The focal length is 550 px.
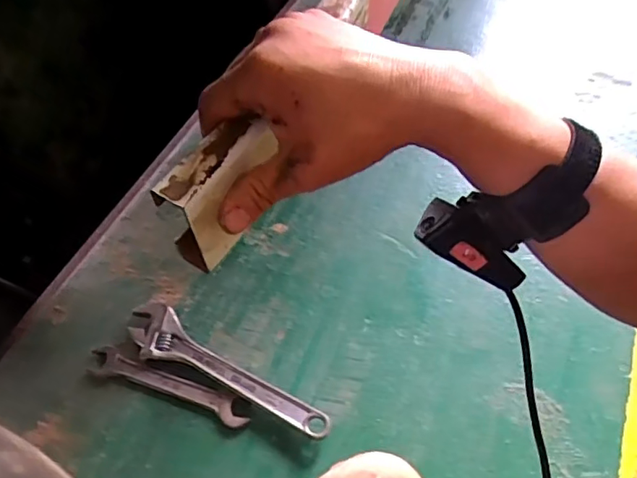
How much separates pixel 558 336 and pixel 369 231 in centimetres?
28.5

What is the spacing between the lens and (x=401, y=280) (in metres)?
0.745

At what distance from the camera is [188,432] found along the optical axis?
2.067ft

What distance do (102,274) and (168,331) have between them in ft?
0.490

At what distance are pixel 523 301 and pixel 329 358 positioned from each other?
265 millimetres

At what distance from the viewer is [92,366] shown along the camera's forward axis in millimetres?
674

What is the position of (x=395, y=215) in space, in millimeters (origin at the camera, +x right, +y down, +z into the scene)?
(111, -34, 794)

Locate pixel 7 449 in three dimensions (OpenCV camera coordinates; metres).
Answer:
(-0.206, 0.139, 0.364)

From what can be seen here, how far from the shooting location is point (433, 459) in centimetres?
61.0

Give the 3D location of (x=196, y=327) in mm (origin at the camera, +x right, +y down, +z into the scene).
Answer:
(-157, 114, 707)

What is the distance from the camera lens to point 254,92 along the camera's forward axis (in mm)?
280

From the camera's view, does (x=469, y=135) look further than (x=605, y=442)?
No

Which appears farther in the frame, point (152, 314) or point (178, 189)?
point (152, 314)

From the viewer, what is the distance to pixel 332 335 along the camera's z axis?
700 millimetres

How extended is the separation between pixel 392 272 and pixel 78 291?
0.428m

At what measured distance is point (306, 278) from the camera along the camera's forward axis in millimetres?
756

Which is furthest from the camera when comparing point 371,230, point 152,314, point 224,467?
point 371,230

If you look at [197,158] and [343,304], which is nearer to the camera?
[197,158]

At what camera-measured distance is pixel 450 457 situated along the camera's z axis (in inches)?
24.06

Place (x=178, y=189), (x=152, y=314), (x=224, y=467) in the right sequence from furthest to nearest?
(x=152, y=314) → (x=224, y=467) → (x=178, y=189)

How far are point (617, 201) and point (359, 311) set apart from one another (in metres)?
0.455

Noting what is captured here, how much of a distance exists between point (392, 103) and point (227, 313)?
502 mm

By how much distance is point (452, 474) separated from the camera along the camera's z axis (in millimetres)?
603
